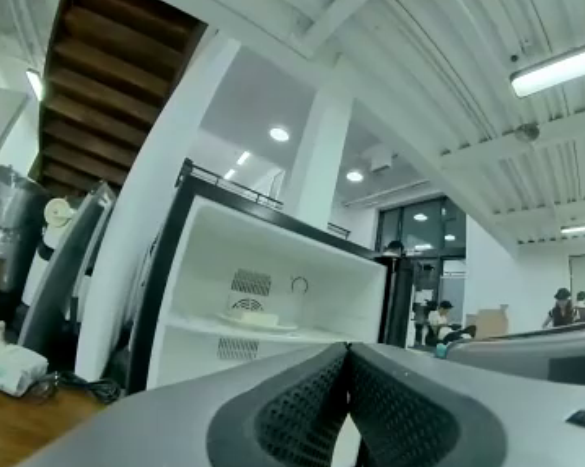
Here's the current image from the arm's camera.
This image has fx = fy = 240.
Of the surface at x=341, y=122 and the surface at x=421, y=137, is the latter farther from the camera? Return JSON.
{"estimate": true}
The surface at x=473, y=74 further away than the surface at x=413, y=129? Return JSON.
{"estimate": false}
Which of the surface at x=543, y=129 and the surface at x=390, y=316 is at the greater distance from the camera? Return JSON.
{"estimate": "surface at x=543, y=129"}
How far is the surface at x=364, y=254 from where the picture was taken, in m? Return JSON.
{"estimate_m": 0.55}
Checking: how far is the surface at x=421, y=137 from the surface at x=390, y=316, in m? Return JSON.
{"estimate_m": 2.89}
